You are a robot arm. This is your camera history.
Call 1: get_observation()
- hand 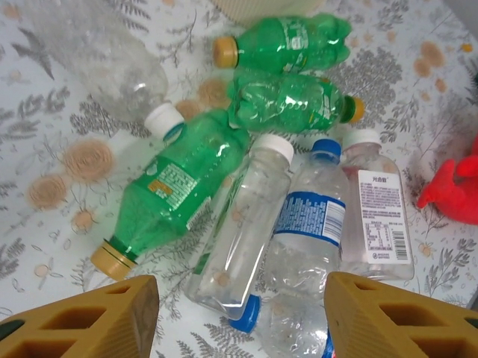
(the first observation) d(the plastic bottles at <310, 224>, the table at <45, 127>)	252 mm
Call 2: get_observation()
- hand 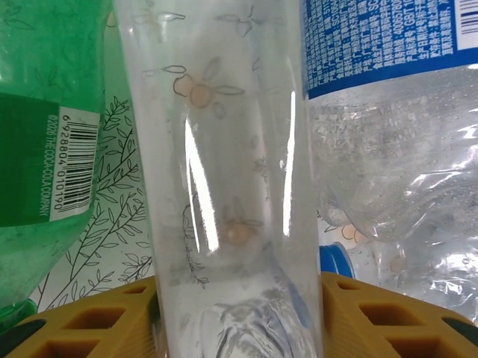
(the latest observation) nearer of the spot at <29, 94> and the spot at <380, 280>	the spot at <29, 94>
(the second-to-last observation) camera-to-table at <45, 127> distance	263 mm
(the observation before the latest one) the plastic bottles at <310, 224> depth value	254 mm
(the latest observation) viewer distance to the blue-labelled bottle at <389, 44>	75 mm
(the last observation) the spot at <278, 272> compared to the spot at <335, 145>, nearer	the spot at <278, 272>
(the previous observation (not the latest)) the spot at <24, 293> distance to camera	226 mm
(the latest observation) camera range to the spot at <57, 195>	79 mm
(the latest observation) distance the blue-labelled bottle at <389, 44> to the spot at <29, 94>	89 mm
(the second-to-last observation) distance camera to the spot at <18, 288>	225 mm
